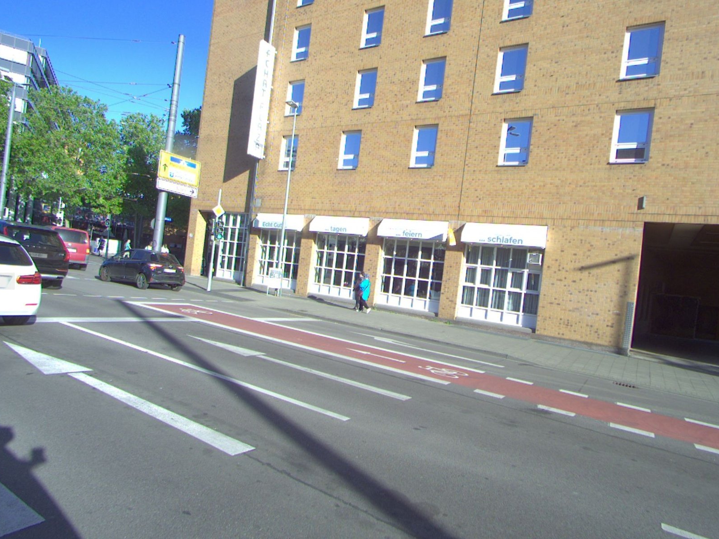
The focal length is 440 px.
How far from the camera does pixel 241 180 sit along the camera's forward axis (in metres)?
25.2

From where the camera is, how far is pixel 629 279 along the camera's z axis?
14327mm

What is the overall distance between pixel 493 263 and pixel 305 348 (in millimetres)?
10430

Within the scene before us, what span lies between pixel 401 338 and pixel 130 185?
45915mm

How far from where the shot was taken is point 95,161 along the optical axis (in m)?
61.5

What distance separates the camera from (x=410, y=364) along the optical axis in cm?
890

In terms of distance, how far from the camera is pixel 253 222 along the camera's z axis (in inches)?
955

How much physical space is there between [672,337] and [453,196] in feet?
51.0

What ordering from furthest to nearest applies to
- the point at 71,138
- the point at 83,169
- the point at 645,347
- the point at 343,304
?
the point at 83,169, the point at 71,138, the point at 343,304, the point at 645,347

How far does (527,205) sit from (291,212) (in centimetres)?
1159

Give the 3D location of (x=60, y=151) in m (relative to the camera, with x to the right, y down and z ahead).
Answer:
(-35.50, -13.47, 54.69)

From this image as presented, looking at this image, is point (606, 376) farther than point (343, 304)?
No

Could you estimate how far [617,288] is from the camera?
47.6 feet

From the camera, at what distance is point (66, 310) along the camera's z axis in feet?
32.7

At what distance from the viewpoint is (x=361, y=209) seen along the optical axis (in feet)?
66.9

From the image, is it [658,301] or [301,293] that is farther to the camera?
[658,301]

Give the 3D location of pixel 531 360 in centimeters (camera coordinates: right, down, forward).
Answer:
(457, 233, 1152)

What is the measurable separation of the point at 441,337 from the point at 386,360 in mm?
5088

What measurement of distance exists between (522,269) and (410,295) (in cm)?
559

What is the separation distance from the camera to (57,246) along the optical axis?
1325cm

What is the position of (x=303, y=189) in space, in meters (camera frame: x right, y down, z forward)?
(-2.80, -3.84, 22.43)

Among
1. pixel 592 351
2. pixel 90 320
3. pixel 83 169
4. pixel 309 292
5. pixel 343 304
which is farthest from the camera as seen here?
pixel 83 169

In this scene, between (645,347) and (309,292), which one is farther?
(309,292)
